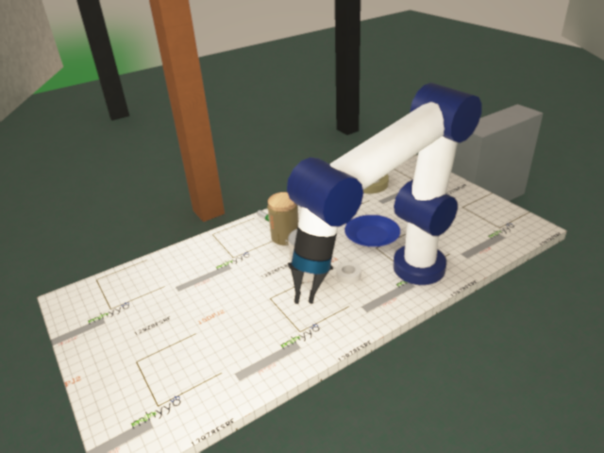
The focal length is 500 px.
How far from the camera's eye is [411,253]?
1.133m

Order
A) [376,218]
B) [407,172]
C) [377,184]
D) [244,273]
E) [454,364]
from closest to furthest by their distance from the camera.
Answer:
[244,273], [376,218], [377,184], [407,172], [454,364]

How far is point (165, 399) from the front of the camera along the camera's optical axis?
3.041ft

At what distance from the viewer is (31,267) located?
2.618 m

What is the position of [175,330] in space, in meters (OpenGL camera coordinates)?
(-0.269, -0.221, -1.068)

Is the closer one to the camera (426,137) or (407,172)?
(426,137)

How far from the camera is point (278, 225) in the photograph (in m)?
1.251

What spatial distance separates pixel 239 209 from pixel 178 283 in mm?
1791

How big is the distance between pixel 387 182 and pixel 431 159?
48.8 centimetres

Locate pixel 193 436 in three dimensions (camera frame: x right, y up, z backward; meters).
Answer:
(-0.185, -0.360, -0.863)

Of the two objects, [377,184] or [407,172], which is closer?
[377,184]

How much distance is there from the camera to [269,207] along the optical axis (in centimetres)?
124.7

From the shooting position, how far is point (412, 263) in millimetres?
1145

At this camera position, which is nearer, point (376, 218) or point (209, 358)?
point (209, 358)

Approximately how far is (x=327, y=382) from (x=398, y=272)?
36.45 inches

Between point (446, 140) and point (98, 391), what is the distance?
820mm

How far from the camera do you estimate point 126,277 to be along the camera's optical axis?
4.004 ft

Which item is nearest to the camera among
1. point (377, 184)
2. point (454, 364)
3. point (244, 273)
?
point (244, 273)

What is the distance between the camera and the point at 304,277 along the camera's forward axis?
1.159 meters

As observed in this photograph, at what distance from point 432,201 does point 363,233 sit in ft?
0.999

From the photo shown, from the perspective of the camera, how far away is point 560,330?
2.081 meters

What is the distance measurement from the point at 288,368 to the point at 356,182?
38.7cm

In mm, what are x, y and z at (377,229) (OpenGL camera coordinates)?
(199, -9, -1322)
